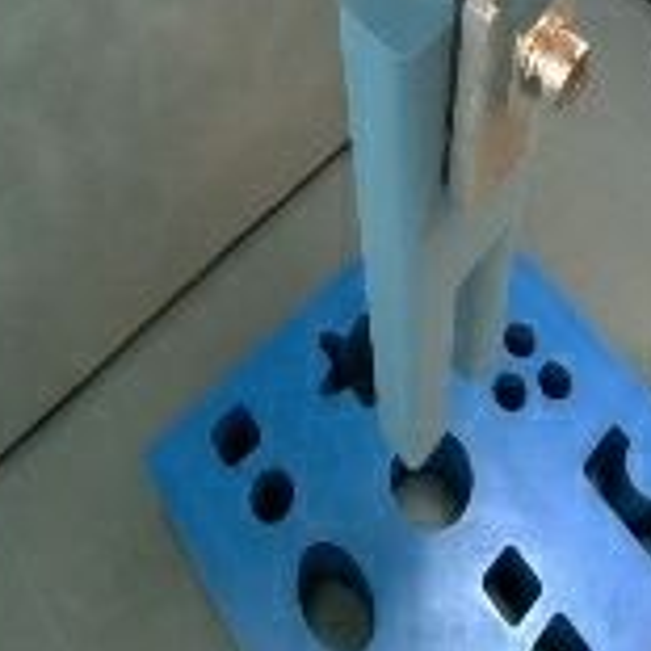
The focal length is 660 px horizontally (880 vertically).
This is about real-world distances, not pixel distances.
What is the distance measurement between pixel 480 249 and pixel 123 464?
29.5cm

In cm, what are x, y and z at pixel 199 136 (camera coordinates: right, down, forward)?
(-8.3, -9.5, 44.5)

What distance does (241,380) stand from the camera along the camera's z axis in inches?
14.72

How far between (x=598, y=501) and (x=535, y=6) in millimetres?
272

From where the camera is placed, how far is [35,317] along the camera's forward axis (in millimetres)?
413

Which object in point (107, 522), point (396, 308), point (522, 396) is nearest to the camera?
point (396, 308)

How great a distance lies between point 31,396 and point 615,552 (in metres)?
0.338

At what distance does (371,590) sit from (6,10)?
0.318 metres

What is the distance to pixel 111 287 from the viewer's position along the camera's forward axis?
431 millimetres

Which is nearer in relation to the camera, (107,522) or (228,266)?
(107,522)

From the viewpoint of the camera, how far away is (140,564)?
0.388 meters

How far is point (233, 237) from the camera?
46.3 centimetres

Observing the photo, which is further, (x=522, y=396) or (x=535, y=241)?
(x=535, y=241)

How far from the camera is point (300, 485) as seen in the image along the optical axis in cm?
34.7

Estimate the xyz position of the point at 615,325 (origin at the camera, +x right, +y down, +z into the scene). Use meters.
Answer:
(0.195, 0.000, 0.427)

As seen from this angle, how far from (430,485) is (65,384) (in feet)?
0.749

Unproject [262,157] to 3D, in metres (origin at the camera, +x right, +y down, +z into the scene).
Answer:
(-0.044, -0.089, 0.467)

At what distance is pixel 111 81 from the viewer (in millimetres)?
416

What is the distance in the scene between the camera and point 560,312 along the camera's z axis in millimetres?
376

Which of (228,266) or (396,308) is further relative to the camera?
(228,266)

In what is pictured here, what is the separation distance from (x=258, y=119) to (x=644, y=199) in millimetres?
288

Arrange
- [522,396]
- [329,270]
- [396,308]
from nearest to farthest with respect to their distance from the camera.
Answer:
[396,308], [522,396], [329,270]

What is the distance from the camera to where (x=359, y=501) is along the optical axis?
0.341 metres
